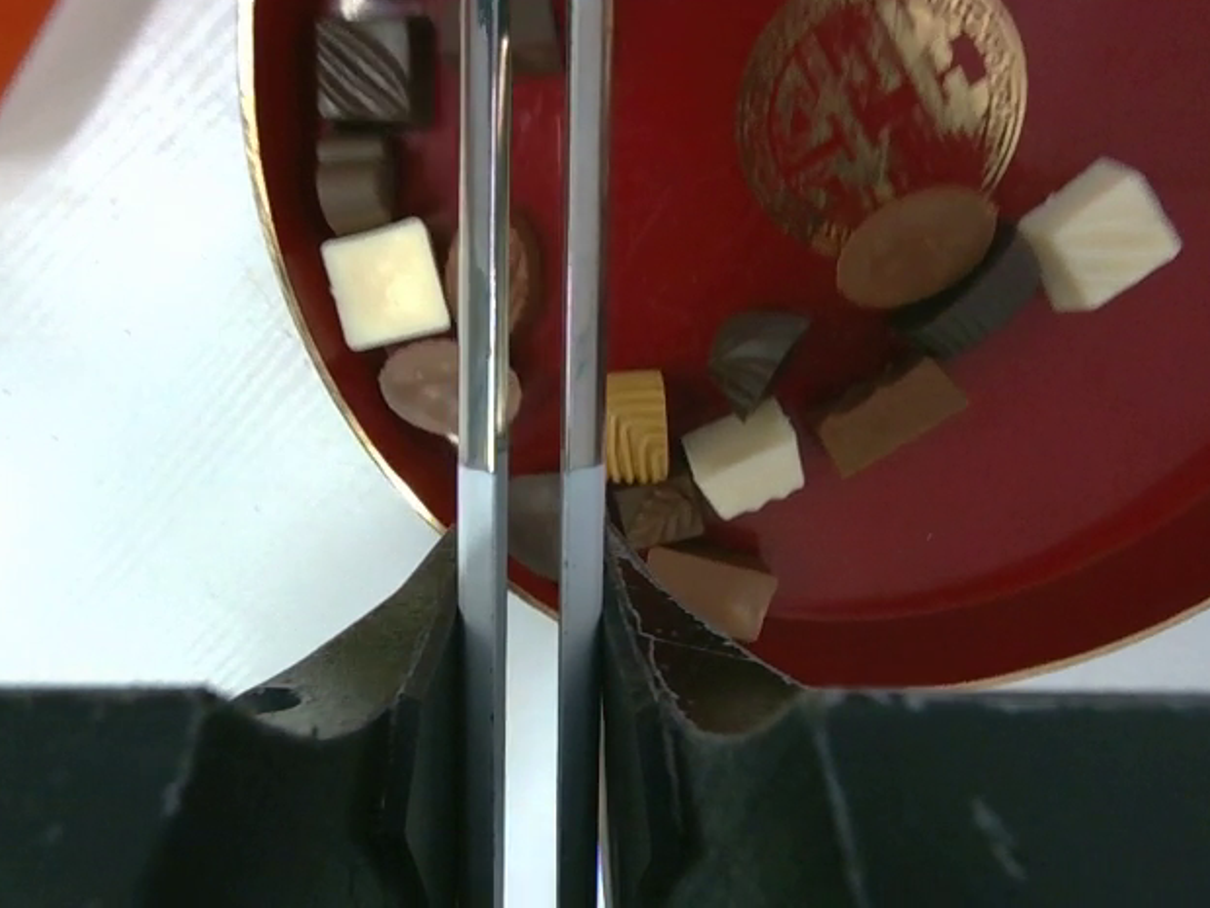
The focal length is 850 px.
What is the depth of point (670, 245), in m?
0.218
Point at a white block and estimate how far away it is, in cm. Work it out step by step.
Position in the image: (381, 262)
Edges: (371, 231), (401, 340)
Apparent size = sqrt((401 - 371)^2 + (340 - 231)^2) = 113 px
True size ≈ 2.8 cm
Depth = focal length * true size / apparent size = 850 * 2.8 / 113 = 21.1 cm
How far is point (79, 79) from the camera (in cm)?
21.9
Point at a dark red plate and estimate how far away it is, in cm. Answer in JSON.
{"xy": [1150, 454], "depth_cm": 23.0}
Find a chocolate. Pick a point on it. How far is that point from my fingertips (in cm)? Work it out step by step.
Where the fingertips would meet: pixel (531, 537), depth ≈ 15.0 cm
Chocolate: pixel (754, 342), depth ≈ 20.3 cm
Ahead = object depth - fingertip depth = 20.3 - 15.0 = 5.3 cm
Right of the fingertips ≈ 5.3 cm
Down from the fingertips ≈ -4.1 cm
Total distance = sqrt(ahead^2 + right^2 + down^2) = sqrt(5.3^2 + 5.3^2 + (-4.1)^2) = 8.5 cm
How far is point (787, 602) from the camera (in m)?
0.246
